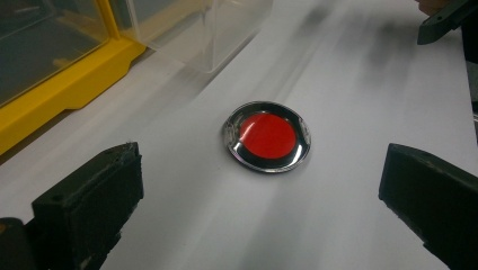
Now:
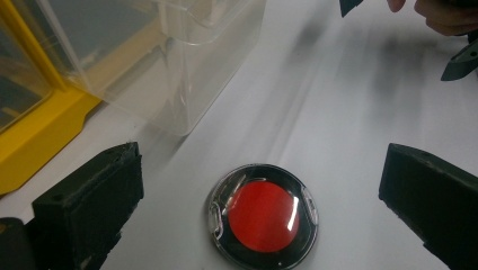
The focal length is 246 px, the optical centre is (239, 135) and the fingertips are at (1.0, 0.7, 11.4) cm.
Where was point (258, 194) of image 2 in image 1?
[264, 122]
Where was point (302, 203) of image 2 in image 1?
[299, 129]
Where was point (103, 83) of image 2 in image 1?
[147, 35]
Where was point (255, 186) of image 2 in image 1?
[263, 116]
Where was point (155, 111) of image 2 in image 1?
[190, 58]
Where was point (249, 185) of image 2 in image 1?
[258, 115]
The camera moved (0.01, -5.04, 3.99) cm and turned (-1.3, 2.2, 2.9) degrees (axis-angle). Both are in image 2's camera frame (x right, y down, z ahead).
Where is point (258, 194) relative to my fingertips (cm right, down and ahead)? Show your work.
Match in image 1: (264, 122)
Lens distortion: small
With the camera's turn undone = (264, 122) rotated by (1.3, -2.2, -2.9) degrees = (254, 115)
Shift in y = 115 − 194 = -79 px
Pixels from centre = 115 − 135 = -20 px
Depth = (focal length × move down − pixels from centre × move ahead) / shift = (246 × (-5.04) − (-20) × 3.99) / (-79) = (-1239.84 − (-79.8)) / (-79) = -1160.04 / (-79) = 14.7 cm
Right of the camera = (x − centre x) × depth / focal length = (258 − 239) × 14.7 / 246 = 1.1 cm
Down from the camera = (y − centre y) × depth / focal length = (194 − 135) × 14.7 / 246 = 3.5 cm
Offset = (right, down, depth) − fingertips = (1.1, 3.5, 14.7) − (1.0, 0.7, 11.4) = (0.1, 2.8, 3.3) cm
Between the fingers? no
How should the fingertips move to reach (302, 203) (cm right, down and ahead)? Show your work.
Match in image 1: (299, 129)
Lens distortion: small
With the camera's turn undone = (299, 129) rotated by (1.3, -2.2, -2.9) degrees = (289, 121)
Shift in y = 121 − 203 = -82 px
Pixels from centre = 121 − 135 = -14 px
Depth = (focal length × move down − pixels from centre × move ahead) / shift = (246 × (-5.04) − (-14) × 3.99) / (-82) = (-1239.84 − (-55.86)) / (-82) = -1183.98 / (-82) = 14.4 cm
Right of the camera = (x − centre x) × depth / focal length = (302 − 239) × 14.4 / 246 = 3.7 cm
Down from the camera = (y − centre y) × depth / focal length = (203 − 135) × 14.4 / 246 = 4.0 cm
Offset = (right, down, depth) − fingertips = (3.7, 4.0, 14.4) − (1.0, 0.7, 11.4) = (2.7, 3.3, 3.0) cm
Between the fingers? no
